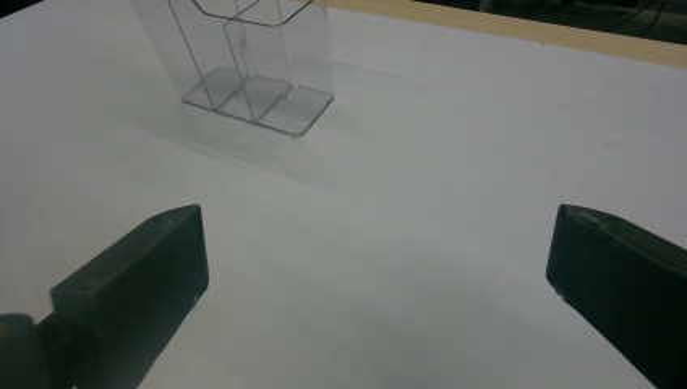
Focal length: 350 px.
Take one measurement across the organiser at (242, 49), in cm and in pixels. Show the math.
Actual span ~ 13.0 cm
Opposite edges: (166, 68), (329, 68)
Span in pixels = 329 - 166 = 163 px
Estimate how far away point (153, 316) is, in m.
0.069
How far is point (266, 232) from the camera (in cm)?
21.5
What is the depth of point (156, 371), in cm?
16.8
